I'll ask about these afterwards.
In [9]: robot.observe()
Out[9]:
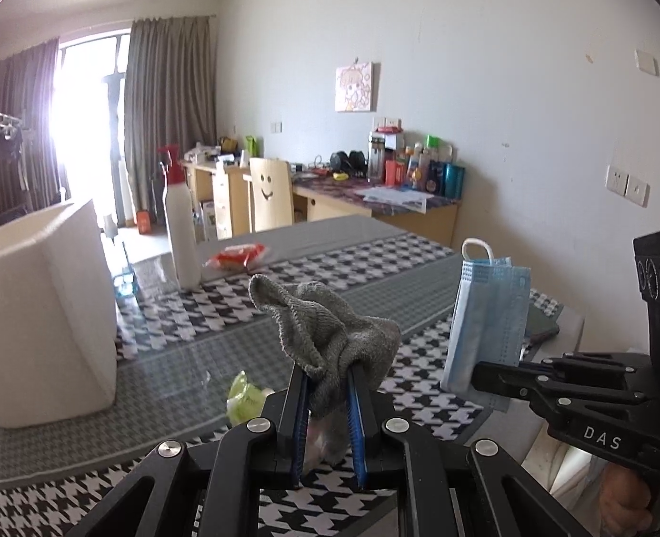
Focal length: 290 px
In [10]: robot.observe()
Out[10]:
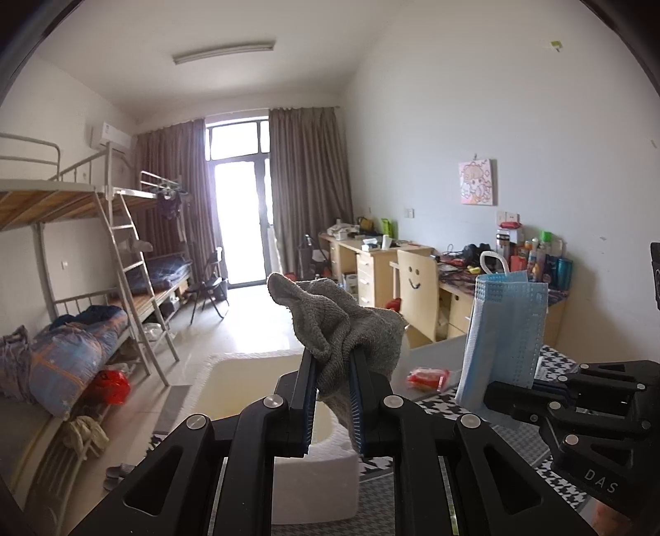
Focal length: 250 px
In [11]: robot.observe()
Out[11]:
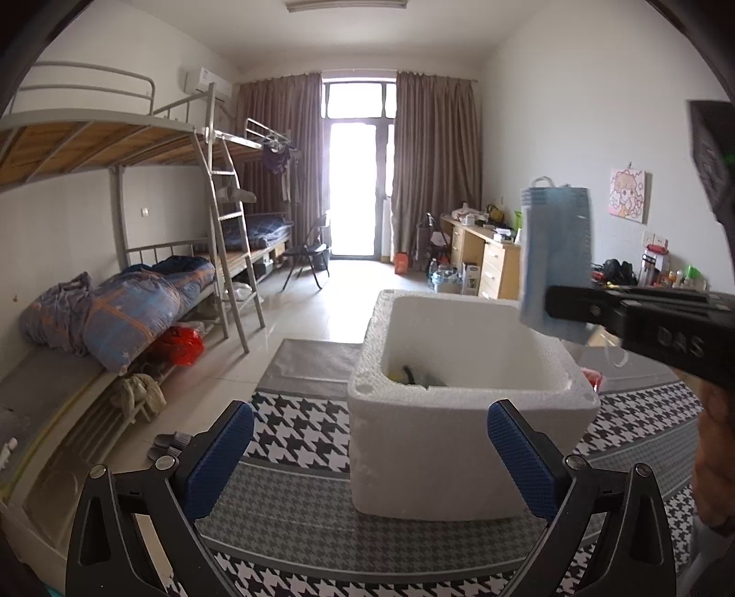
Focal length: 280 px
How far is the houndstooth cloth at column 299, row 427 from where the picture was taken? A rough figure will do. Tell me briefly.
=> Roughly 1 ft from the viewpoint.
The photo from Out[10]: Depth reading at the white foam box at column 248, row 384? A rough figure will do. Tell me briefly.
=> About 1 ft from the camera.
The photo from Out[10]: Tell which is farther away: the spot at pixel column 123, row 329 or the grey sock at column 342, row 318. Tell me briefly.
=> The more distant is the spot at pixel column 123, row 329.
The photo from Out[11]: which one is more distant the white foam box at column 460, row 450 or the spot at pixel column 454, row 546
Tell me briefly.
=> The spot at pixel column 454, row 546.
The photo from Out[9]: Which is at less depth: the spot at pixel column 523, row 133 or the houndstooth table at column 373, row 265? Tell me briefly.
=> Looks like the houndstooth table at column 373, row 265.
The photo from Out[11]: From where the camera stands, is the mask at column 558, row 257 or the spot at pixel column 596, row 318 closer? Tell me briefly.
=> The spot at pixel column 596, row 318 is nearer.
